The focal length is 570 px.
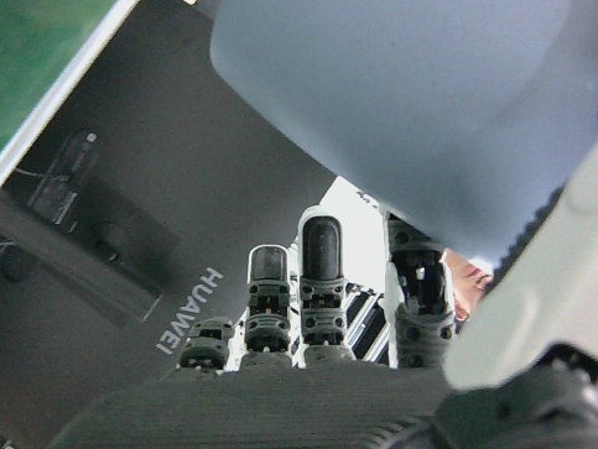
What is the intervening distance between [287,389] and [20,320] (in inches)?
24.97

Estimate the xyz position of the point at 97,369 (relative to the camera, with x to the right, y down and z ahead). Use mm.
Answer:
(-220, 158, 621)

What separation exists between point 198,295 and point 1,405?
0.27 meters

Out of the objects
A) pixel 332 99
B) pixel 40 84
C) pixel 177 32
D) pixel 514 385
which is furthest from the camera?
pixel 177 32

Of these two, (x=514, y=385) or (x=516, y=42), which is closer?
(x=514, y=385)

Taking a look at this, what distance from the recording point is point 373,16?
114mm

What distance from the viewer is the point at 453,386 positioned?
0.08m

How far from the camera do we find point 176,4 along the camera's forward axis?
597mm

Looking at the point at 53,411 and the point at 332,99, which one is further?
the point at 53,411

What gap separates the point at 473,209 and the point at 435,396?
0.05 metres

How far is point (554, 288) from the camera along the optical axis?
0.231ft

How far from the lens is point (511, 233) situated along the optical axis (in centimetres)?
12.0

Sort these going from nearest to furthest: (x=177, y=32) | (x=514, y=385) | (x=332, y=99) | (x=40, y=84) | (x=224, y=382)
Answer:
1. (x=514, y=385)
2. (x=224, y=382)
3. (x=332, y=99)
4. (x=40, y=84)
5. (x=177, y=32)

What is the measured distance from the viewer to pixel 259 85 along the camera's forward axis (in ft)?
0.43

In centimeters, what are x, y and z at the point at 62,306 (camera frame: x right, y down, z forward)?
(-26.1, 9.0, 62.6)

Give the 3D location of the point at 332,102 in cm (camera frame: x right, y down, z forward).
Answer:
(0.7, -2.6, 12.1)

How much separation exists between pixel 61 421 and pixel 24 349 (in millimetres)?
90

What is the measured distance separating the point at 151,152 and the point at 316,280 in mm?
423

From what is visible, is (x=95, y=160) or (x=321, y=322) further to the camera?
(x=95, y=160)

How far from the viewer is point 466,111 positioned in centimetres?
11.2

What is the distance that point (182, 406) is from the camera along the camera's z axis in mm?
85

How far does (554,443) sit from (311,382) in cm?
3.9

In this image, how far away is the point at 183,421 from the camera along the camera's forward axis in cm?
8.1
